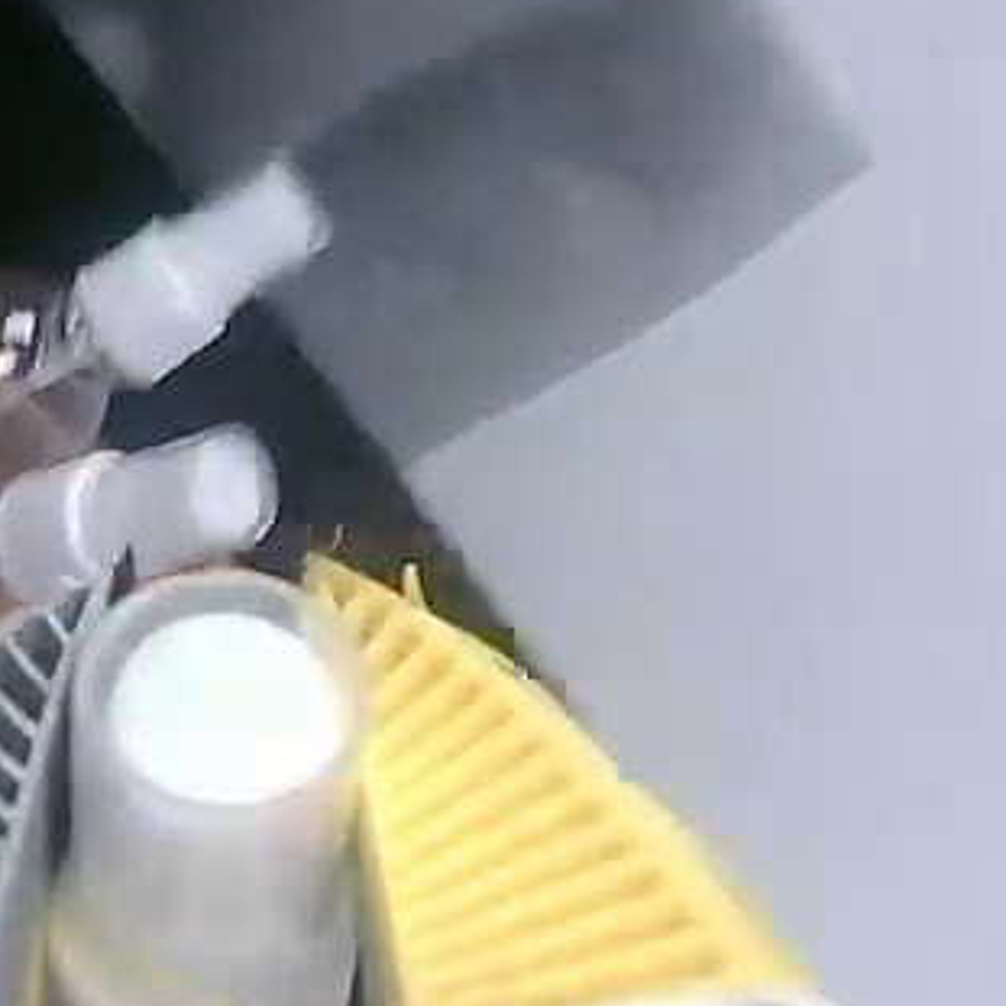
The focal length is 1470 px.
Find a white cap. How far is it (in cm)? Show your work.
Pixel: (160, 292)
Edges: (92, 345), (306, 188)
Size in the image = √((306 − 92)² + (345 − 188)²) = 265 px
Actual size ≈ 4.6 cm
Depth = focal length × actual size / size in the image = 1470 × 4.6 / 265 = 25.5 cm
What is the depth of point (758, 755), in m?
0.714
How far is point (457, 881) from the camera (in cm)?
9.7
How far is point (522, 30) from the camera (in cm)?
43.9
